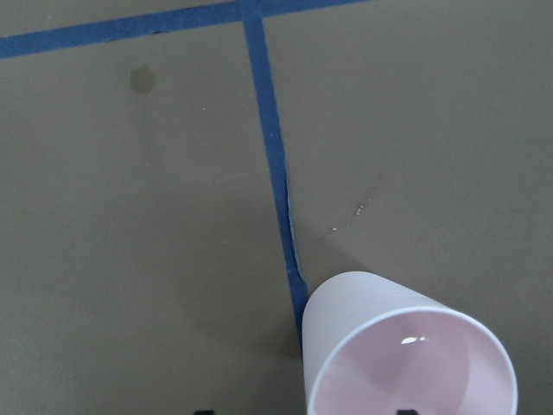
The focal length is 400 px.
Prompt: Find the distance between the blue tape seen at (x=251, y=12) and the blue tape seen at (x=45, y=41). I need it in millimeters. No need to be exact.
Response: 103

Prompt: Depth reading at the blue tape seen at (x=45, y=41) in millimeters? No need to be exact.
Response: 197

